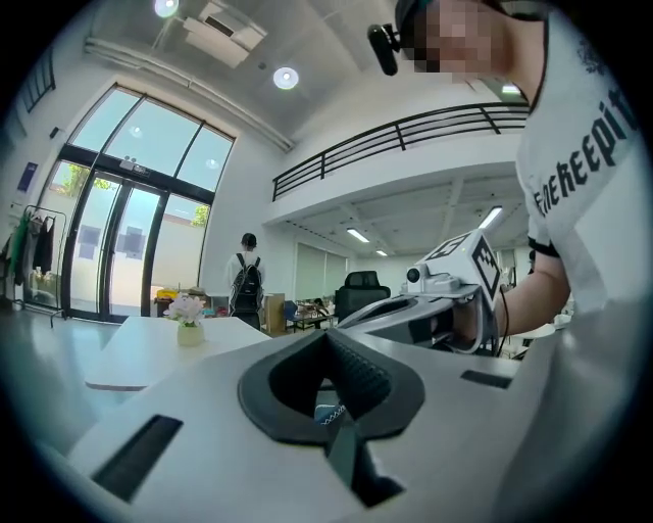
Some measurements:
> Depth comparison between the backpack seen at (x=245, y=282) and the spot at (x=269, y=153): which is farther?
the spot at (x=269, y=153)
> please estimate depth for the spot at (x=310, y=206)
(Unit: metres)
approximately 2.90 metres
> How far does the spot at (x=309, y=237) sit from the backpack seen at (x=245, y=282) in metres?
approximately 3.50 metres
> What's the range from the camera to the spot at (x=197, y=164) in metres?
approximately 2.44 metres
> Camera-to-spot at (x=364, y=235) range in metres?
approximately 4.24 metres
> From this vantage point, how far off is the spot at (x=202, y=273) in metres?
approximately 2.50 metres
> The spot at (x=364, y=235) to the spot at (x=202, y=273), how far in metres?
approximately 4.00 metres
